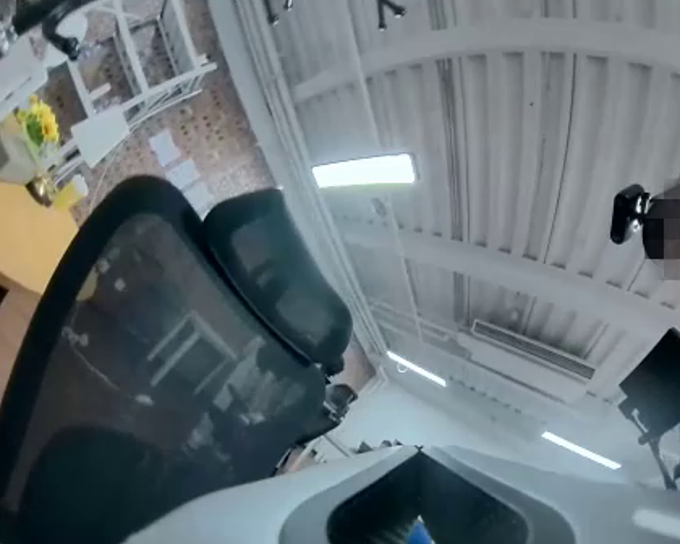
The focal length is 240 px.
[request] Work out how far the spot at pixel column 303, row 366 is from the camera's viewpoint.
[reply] Somewhere near 0.4 metres.
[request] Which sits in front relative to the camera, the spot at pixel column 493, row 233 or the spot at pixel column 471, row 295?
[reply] The spot at pixel column 493, row 233 is nearer the lens.
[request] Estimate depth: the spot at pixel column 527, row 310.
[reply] About 1.7 metres from the camera.
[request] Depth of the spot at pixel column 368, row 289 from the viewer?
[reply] It's roughly 3.3 metres from the lens.
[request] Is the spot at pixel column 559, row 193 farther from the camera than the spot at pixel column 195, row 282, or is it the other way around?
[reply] Farther: the spot at pixel column 559, row 193
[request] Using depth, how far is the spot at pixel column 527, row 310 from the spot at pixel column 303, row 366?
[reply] Somewhere around 2.1 metres.
